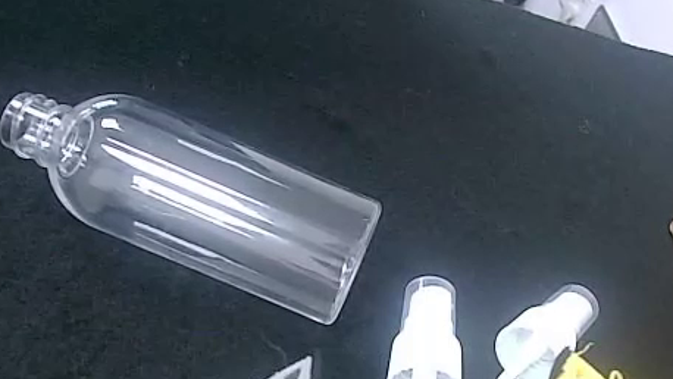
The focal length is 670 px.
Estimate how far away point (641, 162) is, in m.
0.360
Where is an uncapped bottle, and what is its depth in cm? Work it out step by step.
Pixel: (209, 204)
Edges: (3, 113), (357, 268)
Size in the image = sqrt((357 - 3)^2 + (268 - 113)^2) = 386 px
Actual size ≈ 12.1 cm
Distance = focal length * actual size / size in the image = 670 * 12.1 / 386 = 21.0 cm
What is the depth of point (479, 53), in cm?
37.8
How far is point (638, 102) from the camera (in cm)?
40.1
